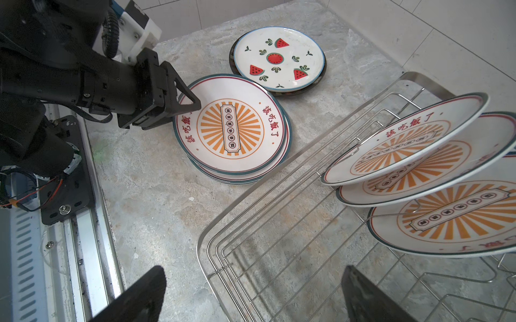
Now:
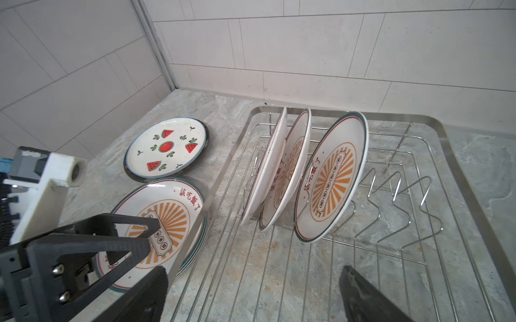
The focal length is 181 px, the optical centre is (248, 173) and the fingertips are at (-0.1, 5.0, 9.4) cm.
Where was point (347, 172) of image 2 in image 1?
[491, 223]
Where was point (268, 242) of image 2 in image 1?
[329, 214]
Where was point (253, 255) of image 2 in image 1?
[310, 215]
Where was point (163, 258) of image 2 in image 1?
[228, 155]
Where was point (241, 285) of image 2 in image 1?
[290, 231]
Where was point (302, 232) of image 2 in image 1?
[378, 231]
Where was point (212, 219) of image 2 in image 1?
[288, 159]
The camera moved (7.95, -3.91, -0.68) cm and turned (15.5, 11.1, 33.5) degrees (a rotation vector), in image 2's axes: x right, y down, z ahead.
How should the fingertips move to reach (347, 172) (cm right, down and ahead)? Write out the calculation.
Same point in image 1: (491, 223)
Lens distortion: small
With the camera's turn undone = (491, 223) rotated by (-15.5, -11.1, -33.5) degrees = (417, 149)
Shift in x = 417 - 347 = 70 px
Pixels from centre = 417 - 248 = 169 px
Depth = (focal length * move right - pixels from centre * move ahead) / shift = (181 * 7.95 - 169 * (-0.68)) / 70 = (1438.95 - (-114.92)) / 70 = 1553.87 / 70 = 22.2 cm
Right of the camera = (x - centre x) * depth / focal length = (347 - 248) * 22.2 / 181 = 12.1 cm
Down from the camera = (y - centre y) * depth / focal length = (172 - 173) * 22.2 / 181 = -0.1 cm
Offset = (right, down, depth) - fingertips = (12.1, -0.1, 22.2) - (-0.1, 5.0, 9.4) = (12.2, -5.1, 12.8) cm
Between the fingers? no
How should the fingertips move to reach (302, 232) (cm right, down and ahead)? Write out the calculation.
Same point in image 1: (378, 231)
Lens distortion: small
With the camera's turn undone = (378, 231) rotated by (-15.5, -11.1, -33.5) degrees = (361, 205)
Shift in x = 361 - 302 = 59 px
Pixels from centre = 361 - 248 = 113 px
Depth = (focal length * move right - pixels from centre * move ahead) / shift = (181 * 7.95 - 113 * (-0.68)) / 59 = (1438.95 - (-76.84)) / 59 = 1515.79 / 59 = 25.7 cm
Right of the camera ≈ 7.6 cm
Down from the camera ≈ 7.9 cm
Offset = (right, down, depth) - fingertips = (7.6, 7.9, 25.7) - (-0.1, 5.0, 9.4) = (7.7, 2.9, 16.3) cm
Between the fingers? no
